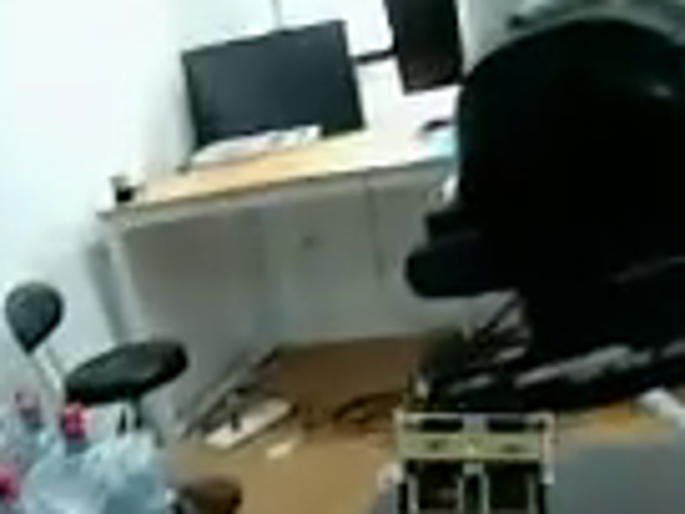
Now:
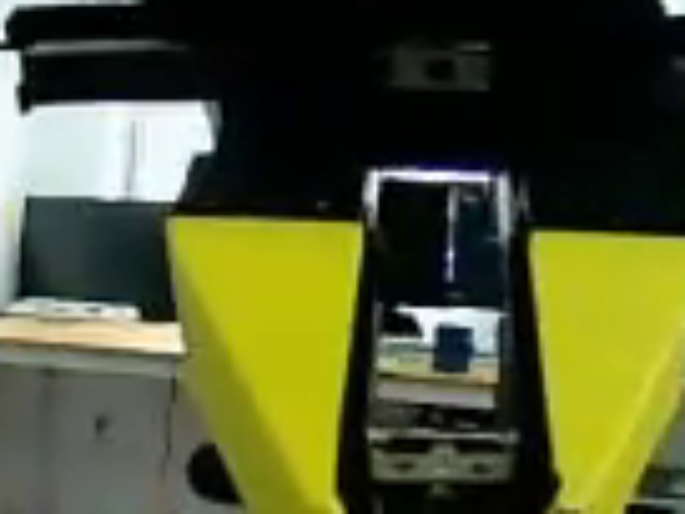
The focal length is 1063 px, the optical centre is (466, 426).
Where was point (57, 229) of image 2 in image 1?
[221, 74]
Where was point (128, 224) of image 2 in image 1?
[287, 50]
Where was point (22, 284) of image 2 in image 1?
[201, 134]
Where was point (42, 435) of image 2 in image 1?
[257, 265]
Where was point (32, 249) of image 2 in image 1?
[202, 99]
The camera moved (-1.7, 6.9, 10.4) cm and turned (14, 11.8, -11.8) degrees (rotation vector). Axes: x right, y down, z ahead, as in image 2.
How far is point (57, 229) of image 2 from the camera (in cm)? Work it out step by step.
In image 1: (221, 74)
Lens distortion: too large to triangulate
Depth by eye ≈ 311.7 cm
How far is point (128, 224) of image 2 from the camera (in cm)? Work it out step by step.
In image 1: (287, 50)
Lens distortion: too large to triangulate
Depth by eye ≈ 308.3 cm
